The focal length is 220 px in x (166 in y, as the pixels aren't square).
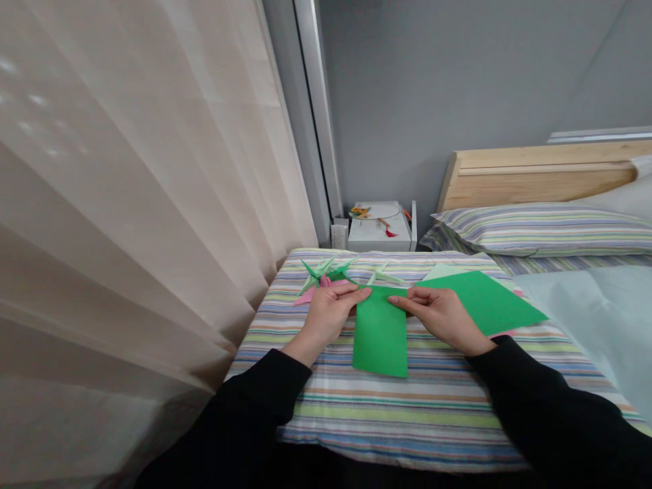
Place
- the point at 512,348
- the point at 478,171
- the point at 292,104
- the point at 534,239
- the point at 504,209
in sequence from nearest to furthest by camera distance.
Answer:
the point at 512,348
the point at 292,104
the point at 534,239
the point at 504,209
the point at 478,171

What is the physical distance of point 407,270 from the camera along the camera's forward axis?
466 mm

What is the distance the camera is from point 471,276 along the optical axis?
42.0 centimetres

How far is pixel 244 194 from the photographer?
0.38m

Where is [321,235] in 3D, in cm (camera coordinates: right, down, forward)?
(-1.8, -4.8, 93.7)

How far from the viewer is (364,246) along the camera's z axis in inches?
32.73

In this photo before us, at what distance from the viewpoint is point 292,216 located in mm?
586

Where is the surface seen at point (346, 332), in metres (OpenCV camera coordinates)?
(0.034, 0.189, 0.344)

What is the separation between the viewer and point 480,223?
0.74 m

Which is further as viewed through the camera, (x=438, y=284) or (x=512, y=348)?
(x=438, y=284)

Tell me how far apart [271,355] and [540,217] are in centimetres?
100.0

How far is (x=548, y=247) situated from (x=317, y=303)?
86.1 centimetres

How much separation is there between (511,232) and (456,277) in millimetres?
450

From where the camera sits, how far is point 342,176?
46.86 inches

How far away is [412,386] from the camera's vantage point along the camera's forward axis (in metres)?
0.27

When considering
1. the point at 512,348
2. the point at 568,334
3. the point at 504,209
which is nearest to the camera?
the point at 512,348

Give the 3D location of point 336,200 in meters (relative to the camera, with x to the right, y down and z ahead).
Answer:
(0.049, -0.264, 0.972)

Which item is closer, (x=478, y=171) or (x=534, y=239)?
(x=534, y=239)

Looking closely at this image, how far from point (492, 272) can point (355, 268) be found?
29.0cm

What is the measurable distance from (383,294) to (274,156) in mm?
426

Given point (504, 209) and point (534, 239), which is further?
point (504, 209)

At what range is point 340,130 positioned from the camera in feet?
3.41

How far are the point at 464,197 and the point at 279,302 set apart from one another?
3.578 ft
